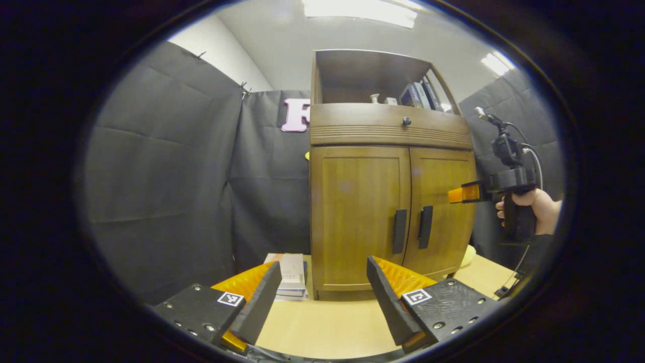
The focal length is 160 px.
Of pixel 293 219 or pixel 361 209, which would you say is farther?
pixel 293 219

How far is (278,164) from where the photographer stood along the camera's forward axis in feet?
1.575

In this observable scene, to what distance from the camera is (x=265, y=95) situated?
48.3cm

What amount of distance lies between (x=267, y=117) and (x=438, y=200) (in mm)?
538

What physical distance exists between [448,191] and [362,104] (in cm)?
15.9

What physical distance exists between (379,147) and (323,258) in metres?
0.158

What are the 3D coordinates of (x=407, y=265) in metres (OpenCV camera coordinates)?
(0.109, 0.118, 0.158)

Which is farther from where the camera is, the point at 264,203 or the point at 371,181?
the point at 264,203

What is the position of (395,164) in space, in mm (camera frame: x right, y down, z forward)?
(79, -24, 158)

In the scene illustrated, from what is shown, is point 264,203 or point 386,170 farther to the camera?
point 264,203

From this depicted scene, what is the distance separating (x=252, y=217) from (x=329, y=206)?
16.16 inches

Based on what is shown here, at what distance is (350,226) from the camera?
16.6cm

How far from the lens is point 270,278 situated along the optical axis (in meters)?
0.096

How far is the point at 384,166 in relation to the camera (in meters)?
0.159

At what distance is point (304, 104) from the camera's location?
48.0cm

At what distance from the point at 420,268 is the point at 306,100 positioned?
0.586m

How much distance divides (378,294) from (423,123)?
0.677 ft

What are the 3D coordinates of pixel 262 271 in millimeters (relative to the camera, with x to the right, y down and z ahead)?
(-46, 77, 101)

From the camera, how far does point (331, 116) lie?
17.1cm

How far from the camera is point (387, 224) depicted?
0.160 meters

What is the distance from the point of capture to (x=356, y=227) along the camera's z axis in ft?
0.542
